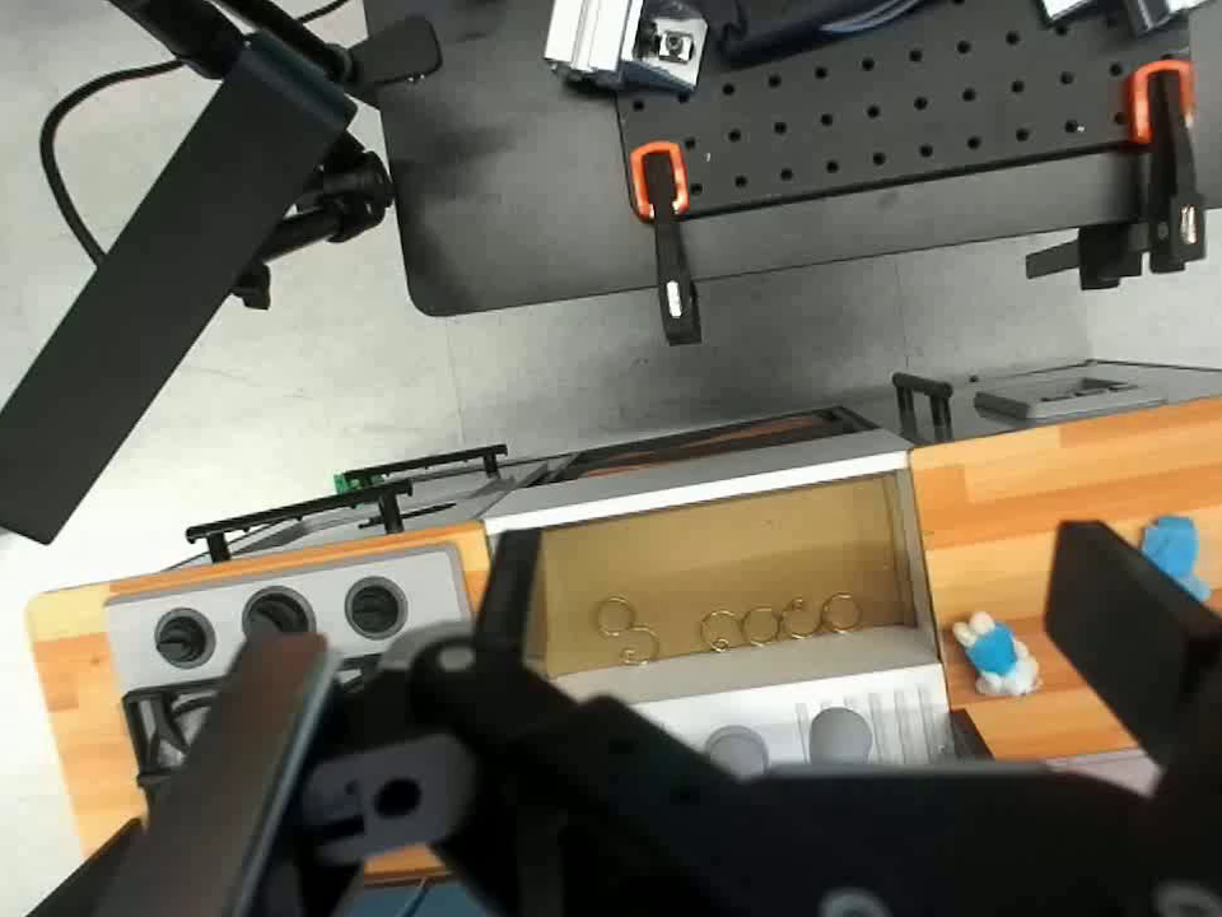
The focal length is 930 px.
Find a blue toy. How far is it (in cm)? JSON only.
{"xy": [1172, 533], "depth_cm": 66.9}
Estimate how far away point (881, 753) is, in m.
0.735
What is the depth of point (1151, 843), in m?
0.077
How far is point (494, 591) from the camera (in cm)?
13.1
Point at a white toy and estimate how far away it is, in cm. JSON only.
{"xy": [1008, 666], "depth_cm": 68.4}
